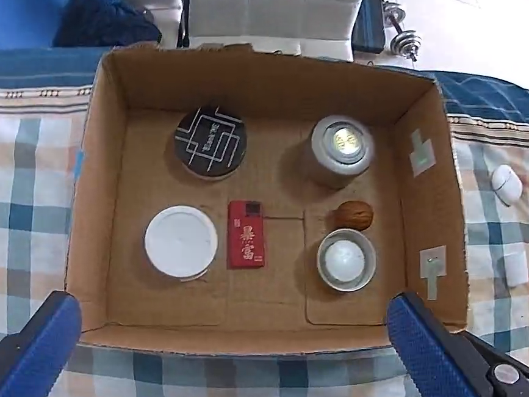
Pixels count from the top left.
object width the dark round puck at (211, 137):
7.5 centimetres
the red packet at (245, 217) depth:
38.9 centimetres
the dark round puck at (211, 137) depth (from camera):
38.7 centimetres
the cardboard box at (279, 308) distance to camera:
37.0 centimetres
